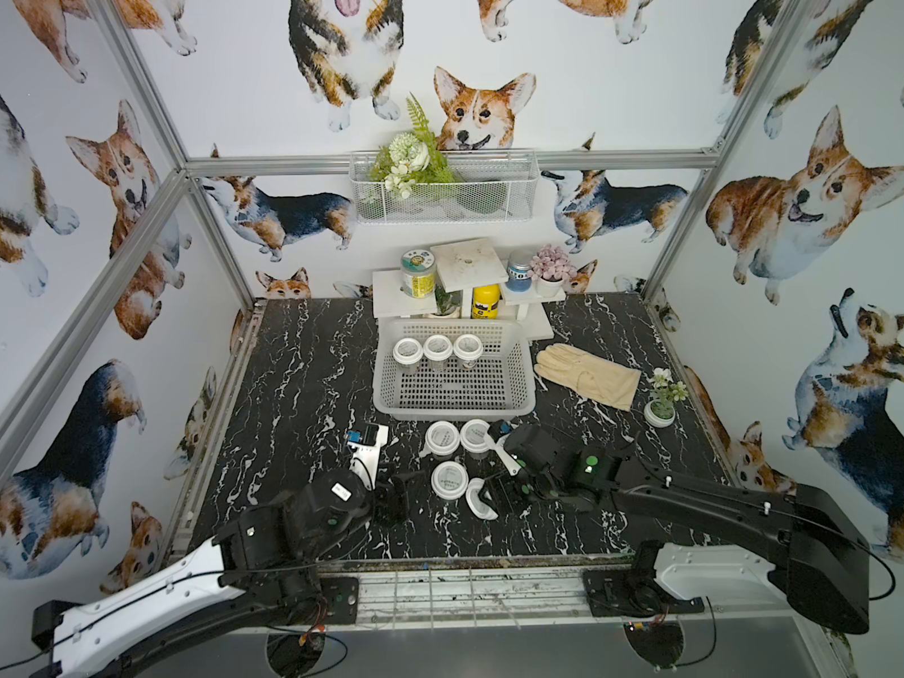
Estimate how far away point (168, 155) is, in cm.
89.6
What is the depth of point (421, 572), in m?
0.791
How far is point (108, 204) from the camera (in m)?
0.743
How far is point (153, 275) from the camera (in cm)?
84.0
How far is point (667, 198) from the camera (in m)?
1.046
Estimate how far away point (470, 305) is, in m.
1.101
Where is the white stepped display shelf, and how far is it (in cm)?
(461, 267), 98.7 cm
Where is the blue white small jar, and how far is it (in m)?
(518, 279), 0.998 m
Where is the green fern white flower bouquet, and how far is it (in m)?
(410, 160), 0.802 m
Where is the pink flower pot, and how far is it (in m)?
(549, 267), 0.943 m
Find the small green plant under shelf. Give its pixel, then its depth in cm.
(447, 302), 111.9 cm
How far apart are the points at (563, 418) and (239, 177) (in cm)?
93.8
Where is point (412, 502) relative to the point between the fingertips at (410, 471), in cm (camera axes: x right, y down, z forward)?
0.6, 2.4, -6.5
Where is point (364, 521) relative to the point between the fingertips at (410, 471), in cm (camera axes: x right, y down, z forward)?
-5.7, 3.2, -11.2
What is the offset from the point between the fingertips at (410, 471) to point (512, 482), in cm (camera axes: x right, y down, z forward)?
17.1, 2.4, 1.7
